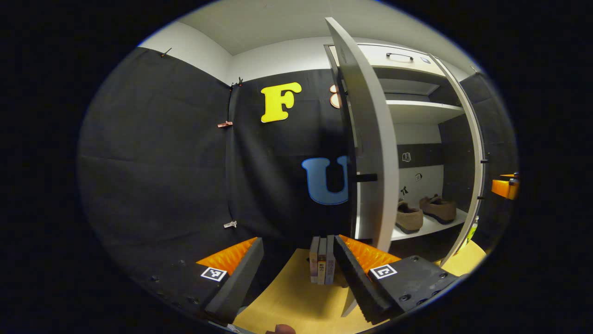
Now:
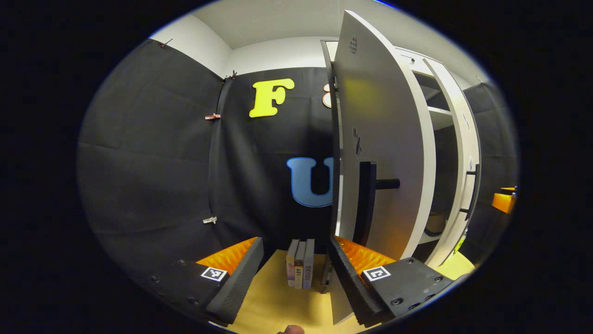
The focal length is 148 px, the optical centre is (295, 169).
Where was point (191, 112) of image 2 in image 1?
[203, 120]
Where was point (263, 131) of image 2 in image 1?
[276, 136]
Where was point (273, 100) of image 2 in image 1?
[283, 104]
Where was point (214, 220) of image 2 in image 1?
[234, 224]
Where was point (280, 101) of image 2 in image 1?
[290, 105]
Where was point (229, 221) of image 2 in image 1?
[248, 225]
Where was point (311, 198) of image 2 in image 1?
[327, 197]
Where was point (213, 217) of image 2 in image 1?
[233, 221]
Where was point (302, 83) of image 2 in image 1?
[309, 86]
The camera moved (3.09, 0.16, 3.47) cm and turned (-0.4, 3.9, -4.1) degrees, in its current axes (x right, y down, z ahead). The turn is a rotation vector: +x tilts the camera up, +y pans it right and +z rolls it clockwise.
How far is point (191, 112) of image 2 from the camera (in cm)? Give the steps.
In image 1: (203, 120)
Lens distortion: too large to triangulate
Estimated depth ≈ 61.6 cm
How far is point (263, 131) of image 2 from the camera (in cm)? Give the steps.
In image 1: (276, 136)
Lens distortion: too large to triangulate
Estimated depth ≈ 86.0 cm
